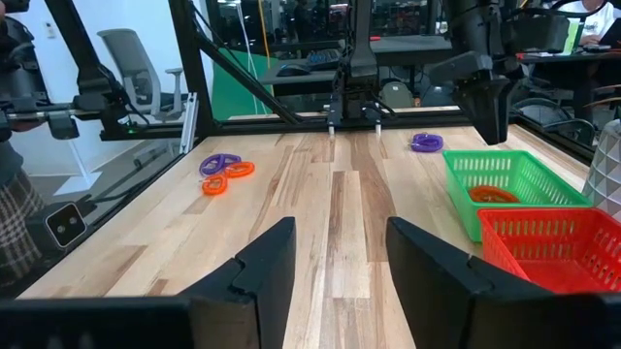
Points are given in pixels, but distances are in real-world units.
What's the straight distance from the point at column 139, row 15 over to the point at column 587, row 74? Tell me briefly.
About 369.1 cm apart.
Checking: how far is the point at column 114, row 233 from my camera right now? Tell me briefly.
It's roughly 42.3 cm from the lens.
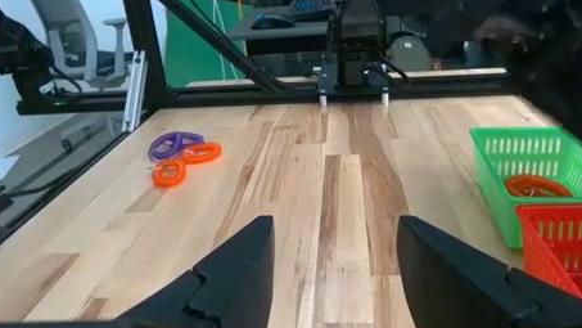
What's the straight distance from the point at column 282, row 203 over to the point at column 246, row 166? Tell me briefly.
About 10.8 cm apart.
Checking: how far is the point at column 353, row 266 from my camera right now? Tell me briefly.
It's roughly 34.8 cm from the lens.
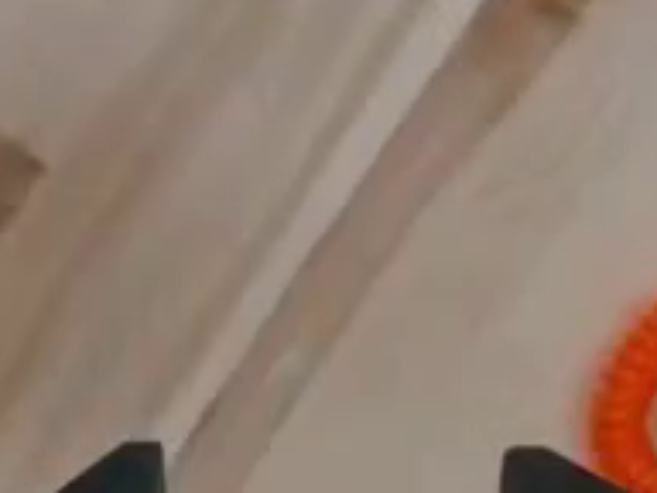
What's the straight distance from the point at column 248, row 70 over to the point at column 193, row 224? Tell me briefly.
About 2.8 cm apart.
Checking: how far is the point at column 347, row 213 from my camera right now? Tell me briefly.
It's roughly 19.6 cm from the lens.
